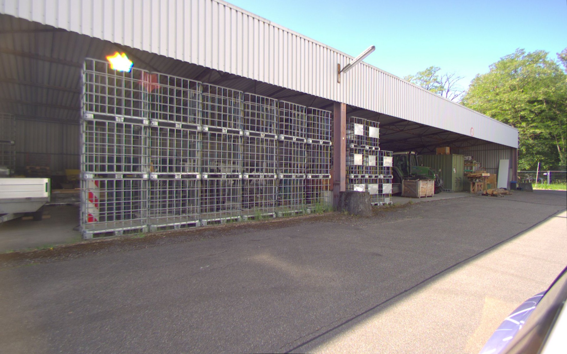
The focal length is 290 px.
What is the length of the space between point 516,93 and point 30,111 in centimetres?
4360

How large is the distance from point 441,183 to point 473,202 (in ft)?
19.3

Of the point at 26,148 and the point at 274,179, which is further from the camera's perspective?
the point at 26,148

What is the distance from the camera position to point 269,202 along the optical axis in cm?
917

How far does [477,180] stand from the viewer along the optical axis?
71.4 ft

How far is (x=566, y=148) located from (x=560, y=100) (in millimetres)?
6671

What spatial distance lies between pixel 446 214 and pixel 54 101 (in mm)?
17580

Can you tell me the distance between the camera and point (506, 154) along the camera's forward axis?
93.6ft

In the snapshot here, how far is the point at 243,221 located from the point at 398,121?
16987mm

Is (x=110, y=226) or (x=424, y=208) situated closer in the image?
(x=110, y=226)

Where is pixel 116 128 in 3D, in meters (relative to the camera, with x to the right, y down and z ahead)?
(-3.28, -0.88, 5.89)

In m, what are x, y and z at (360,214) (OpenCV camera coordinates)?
(2.66, 1.31, 9.65)

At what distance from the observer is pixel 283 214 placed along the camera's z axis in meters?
9.09

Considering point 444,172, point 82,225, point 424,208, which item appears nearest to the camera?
point 82,225

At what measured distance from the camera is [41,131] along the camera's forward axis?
16412 millimetres

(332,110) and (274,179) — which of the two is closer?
(274,179)

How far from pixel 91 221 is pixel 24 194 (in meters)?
1.38

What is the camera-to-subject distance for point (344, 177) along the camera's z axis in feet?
35.5

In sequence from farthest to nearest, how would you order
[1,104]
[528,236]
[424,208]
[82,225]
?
[1,104]
[424,208]
[528,236]
[82,225]

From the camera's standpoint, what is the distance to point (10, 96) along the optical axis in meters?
13.2

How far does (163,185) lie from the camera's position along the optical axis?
8.09 m

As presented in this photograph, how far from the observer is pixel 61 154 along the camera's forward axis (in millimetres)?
16870

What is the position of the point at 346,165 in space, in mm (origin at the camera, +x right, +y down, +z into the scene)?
(2471, -277, 10878)
